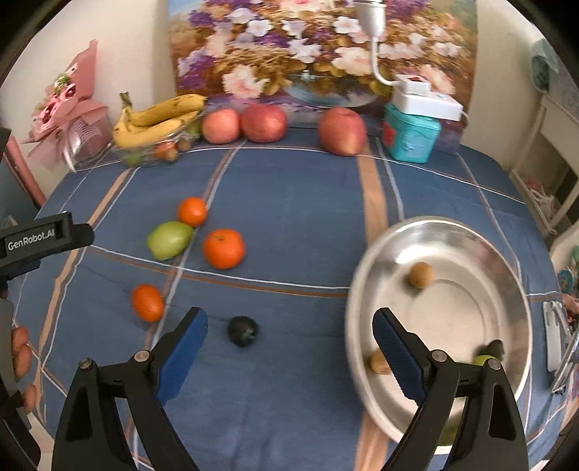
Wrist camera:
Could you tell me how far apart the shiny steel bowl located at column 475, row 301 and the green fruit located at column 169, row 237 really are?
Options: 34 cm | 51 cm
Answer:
34 cm
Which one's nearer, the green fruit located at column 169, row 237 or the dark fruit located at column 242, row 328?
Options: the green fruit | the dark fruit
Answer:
the dark fruit
